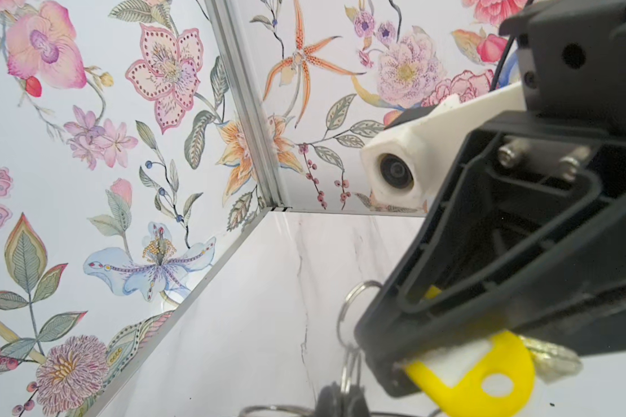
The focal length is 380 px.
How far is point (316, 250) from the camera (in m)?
0.662
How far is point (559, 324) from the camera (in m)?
0.085
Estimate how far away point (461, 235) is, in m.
0.117
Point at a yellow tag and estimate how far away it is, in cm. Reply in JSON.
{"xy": [450, 374], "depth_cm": 8.3}
